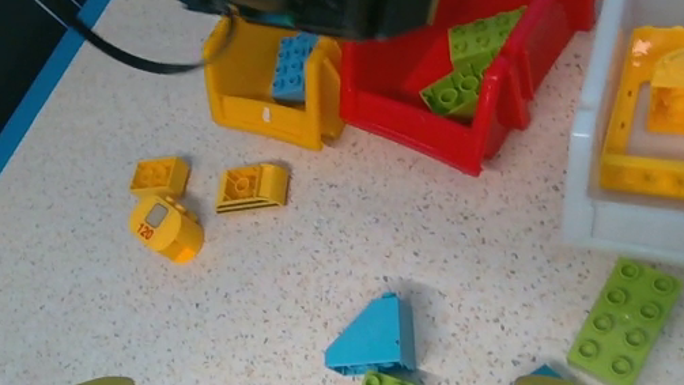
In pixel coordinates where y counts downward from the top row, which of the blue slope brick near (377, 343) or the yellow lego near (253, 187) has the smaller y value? the yellow lego
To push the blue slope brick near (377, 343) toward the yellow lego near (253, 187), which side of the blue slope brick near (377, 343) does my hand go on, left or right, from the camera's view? right
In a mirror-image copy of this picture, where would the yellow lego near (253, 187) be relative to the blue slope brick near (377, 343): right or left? right
